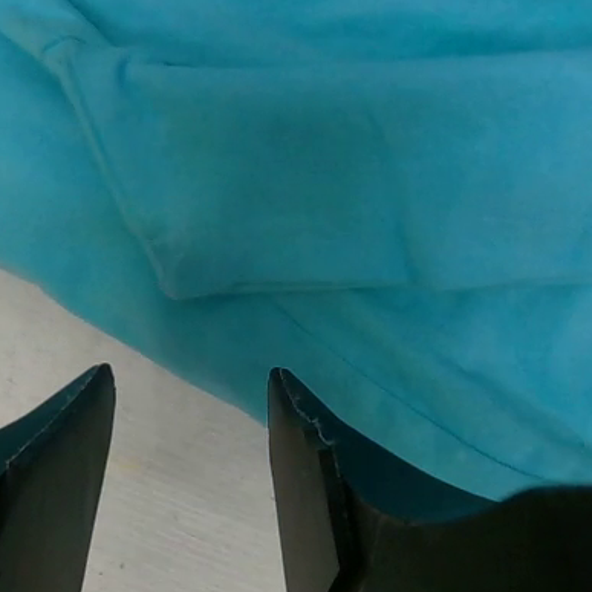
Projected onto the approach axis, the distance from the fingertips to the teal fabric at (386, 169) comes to 4.7 cm.
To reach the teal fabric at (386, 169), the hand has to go right.
